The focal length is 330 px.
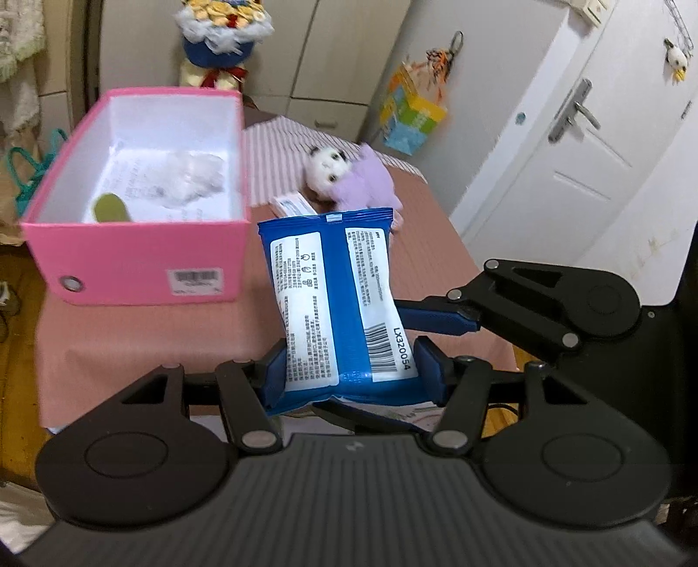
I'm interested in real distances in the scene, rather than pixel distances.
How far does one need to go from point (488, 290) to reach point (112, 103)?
0.50 m

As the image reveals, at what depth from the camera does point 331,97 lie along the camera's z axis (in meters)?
1.12

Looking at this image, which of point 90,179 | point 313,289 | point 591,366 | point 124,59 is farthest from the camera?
point 124,59

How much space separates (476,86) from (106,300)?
92.5cm

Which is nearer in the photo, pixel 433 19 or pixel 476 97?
pixel 476 97

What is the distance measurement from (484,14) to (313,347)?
3.279 feet

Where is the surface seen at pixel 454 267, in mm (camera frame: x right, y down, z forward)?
(151, -3, 468)

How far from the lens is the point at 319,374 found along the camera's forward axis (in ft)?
0.43

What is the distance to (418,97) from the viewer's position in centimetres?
78.8

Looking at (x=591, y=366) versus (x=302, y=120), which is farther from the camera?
(x=302, y=120)

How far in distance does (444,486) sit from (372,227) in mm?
154

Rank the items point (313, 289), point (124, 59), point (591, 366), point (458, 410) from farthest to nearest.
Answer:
1. point (124, 59)
2. point (313, 289)
3. point (591, 366)
4. point (458, 410)

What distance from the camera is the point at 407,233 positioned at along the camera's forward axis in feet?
1.58

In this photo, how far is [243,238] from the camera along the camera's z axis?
24.4 cm

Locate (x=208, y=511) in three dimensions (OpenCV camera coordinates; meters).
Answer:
(-0.024, 0.040, 0.039)

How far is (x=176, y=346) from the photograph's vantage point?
10.10 inches

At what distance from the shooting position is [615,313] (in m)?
0.11

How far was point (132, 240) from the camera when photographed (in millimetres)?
203

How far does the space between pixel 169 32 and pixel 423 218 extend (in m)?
0.93

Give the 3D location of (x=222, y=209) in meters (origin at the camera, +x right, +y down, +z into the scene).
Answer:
(-0.160, -0.074, 0.377)

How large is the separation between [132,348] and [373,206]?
33.1 centimetres

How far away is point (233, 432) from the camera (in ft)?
0.20

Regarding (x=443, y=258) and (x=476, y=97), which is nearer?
(x=443, y=258)
